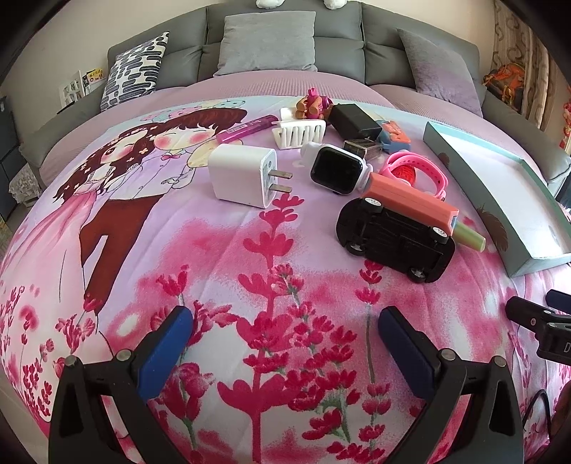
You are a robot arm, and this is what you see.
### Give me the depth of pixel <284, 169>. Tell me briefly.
Somewhere near 0.190 m.

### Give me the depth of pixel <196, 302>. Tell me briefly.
Somewhere near 0.111 m.

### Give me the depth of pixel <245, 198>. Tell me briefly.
Somewhere near 0.154 m.

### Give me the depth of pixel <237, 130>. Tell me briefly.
Somewhere near 0.230 m.

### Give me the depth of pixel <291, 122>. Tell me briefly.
Somewhere near 0.196 m.

